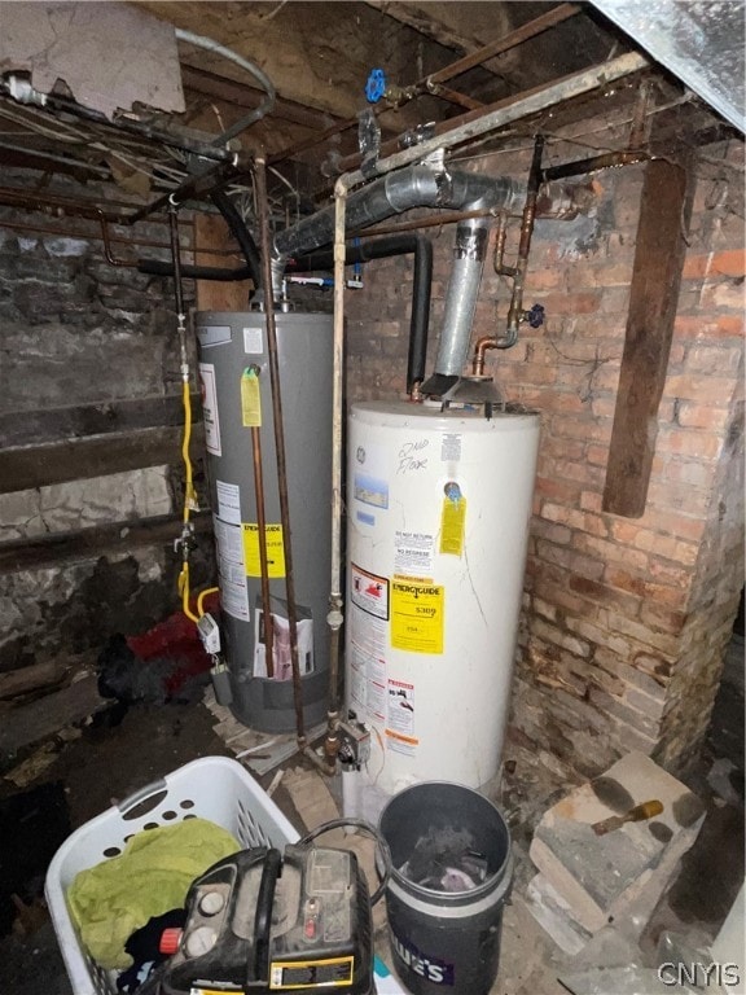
The spot at (644, 350) nearer to the lens than the black bucket? Write 1 for yes and 0 for no.
0
Tell me the distance between the camera and the electrical wire at (244, 65).
123cm
For this image, determine the depth of the green clothing in basket.
131cm
camera-to-spot at (279, 720) minus camera-to-spot at (631, 504)?
51cm
Give the depth of the spot at (693, 513) relative to the camera.
137cm
Please estimate how far the electrical wire at (244, 65) lies from the spot at (279, 720).
174cm
Determine the distance from the black bucket at (434, 911) to the green clothing in basket at (143, 884).
63cm
